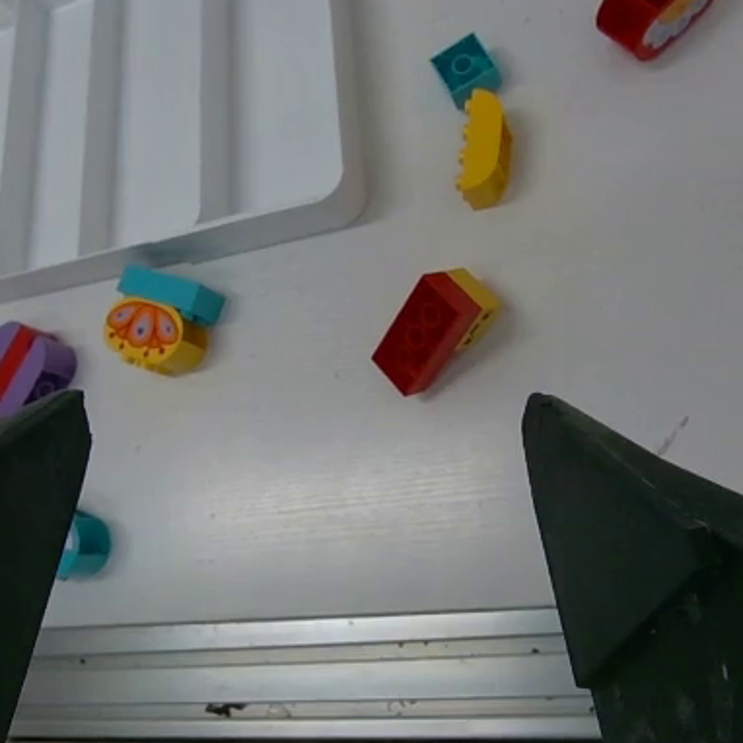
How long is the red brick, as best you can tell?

about 6.4 cm

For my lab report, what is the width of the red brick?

about 3.7 cm

